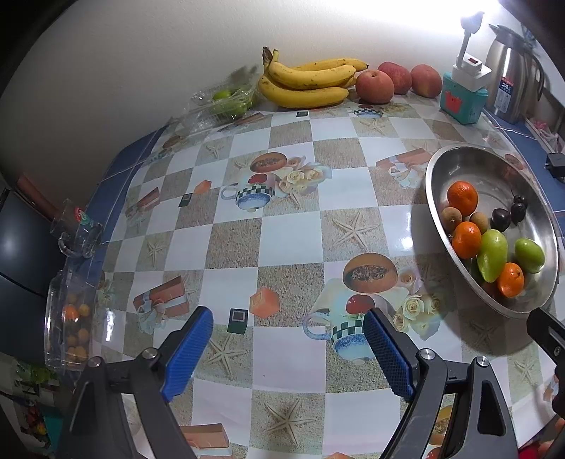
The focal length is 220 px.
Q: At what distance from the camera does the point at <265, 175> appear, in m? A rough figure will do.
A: 0.28
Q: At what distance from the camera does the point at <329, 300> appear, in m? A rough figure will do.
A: 0.19
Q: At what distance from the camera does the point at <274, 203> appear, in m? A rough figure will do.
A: 0.26
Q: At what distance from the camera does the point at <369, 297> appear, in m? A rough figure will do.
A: 0.18
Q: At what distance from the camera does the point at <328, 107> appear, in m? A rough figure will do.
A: 0.33
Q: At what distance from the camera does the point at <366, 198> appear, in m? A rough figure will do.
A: 0.23
